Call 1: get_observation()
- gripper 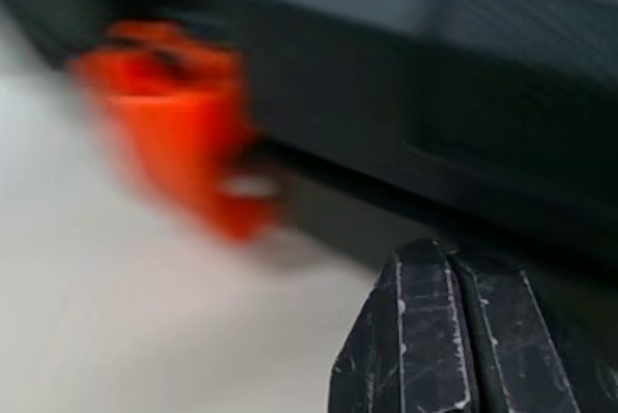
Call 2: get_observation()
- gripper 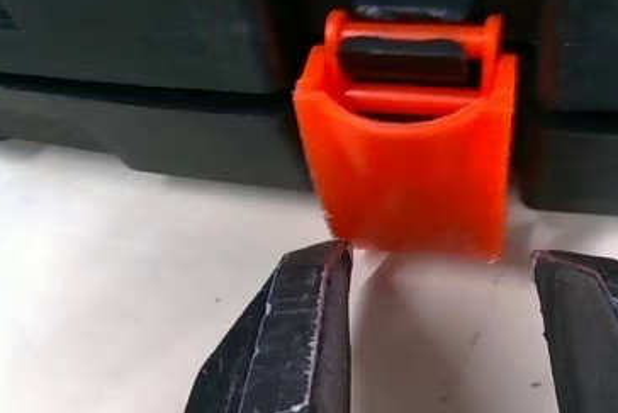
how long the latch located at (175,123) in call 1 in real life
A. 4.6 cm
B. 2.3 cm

A

